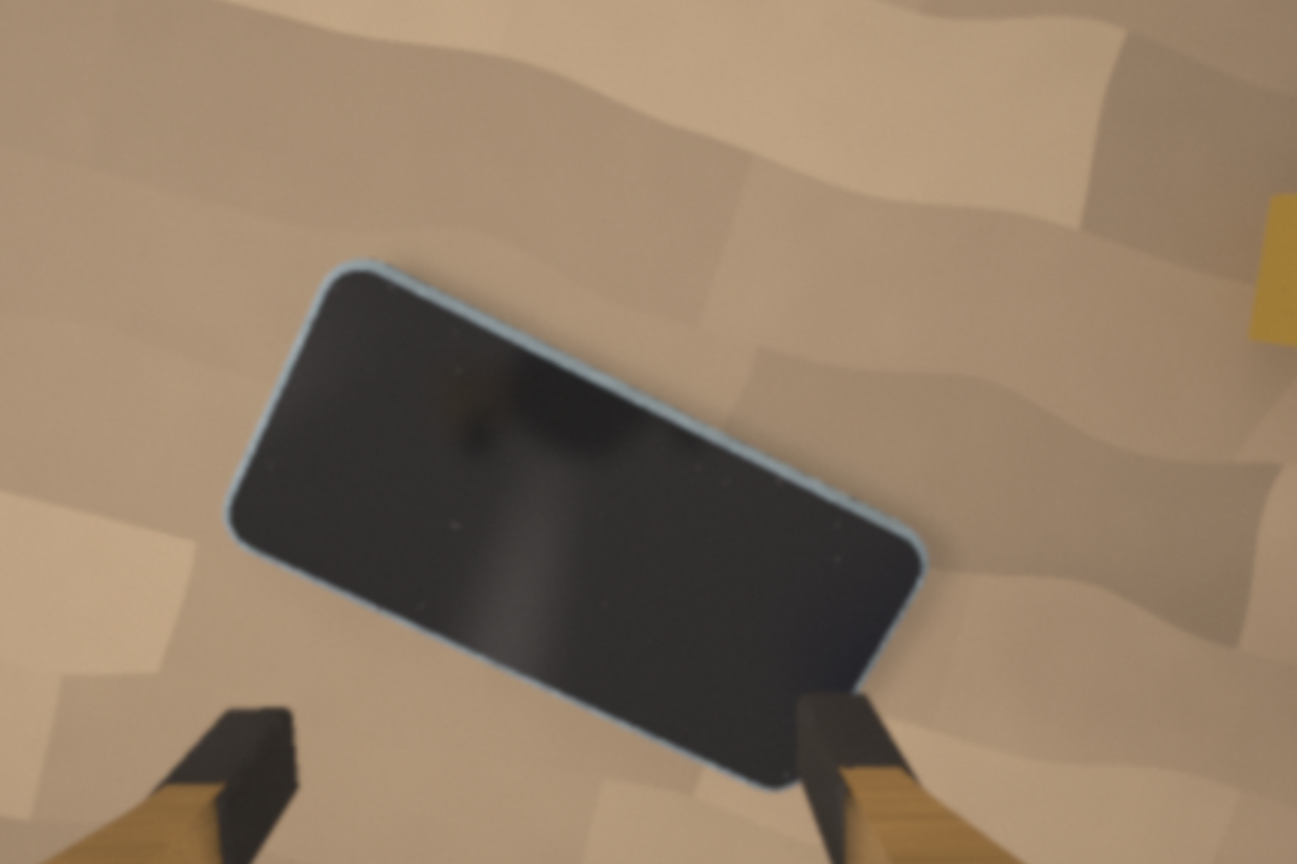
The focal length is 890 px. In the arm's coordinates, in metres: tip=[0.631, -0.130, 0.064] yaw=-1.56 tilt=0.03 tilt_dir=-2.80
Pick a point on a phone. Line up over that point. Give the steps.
Phone: at (565, 525)
Where the gripper would land: (573, 520)
Offset right in the picture ≈ -0.002 m
Offset up in the picture ≈ -0.001 m
Picture right, in the arm's axes = (cos(yaw), sin(yaw)) = (cos(-1.56), sin(-1.56)) = (0.011, -1.000)
Picture up, in the arm's axes = (-sin(yaw), cos(yaw)) = (1.000, 0.011)
Move = offset right × picture right + offset up × picture up = -0.002 × (0.011, -1.000) + (-0.001) × (1.000, 0.011) = (-0.001, 0.002) m
Target = tip + move = (0.631, -0.130) + (-0.001, 0.002) = (0.630, -0.128) m
Distance to move = √((-0.001)² + 0.002²) = 0.002 m
Lined up to begin with (within 0.02 m)? 0.002 < 0.02, so yes
